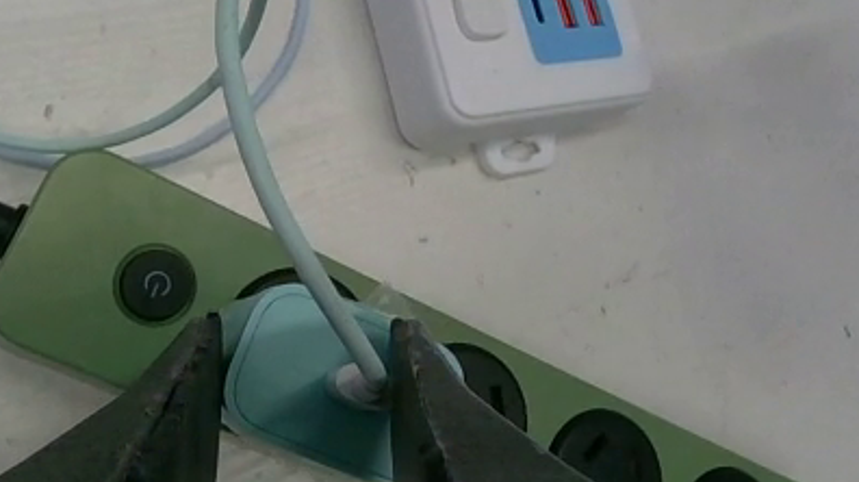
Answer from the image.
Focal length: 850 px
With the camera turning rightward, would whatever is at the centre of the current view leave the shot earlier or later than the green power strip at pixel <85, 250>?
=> later
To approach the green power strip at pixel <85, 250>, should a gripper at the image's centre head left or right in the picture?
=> left
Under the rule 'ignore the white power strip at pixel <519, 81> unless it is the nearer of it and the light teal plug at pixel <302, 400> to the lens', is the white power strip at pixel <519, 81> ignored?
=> yes
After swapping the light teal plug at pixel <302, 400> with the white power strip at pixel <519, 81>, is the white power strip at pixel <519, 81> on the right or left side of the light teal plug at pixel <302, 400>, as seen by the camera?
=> left
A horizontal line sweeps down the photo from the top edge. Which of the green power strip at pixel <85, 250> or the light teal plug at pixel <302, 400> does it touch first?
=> the green power strip
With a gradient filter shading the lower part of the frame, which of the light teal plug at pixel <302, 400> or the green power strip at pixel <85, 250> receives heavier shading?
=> the light teal plug
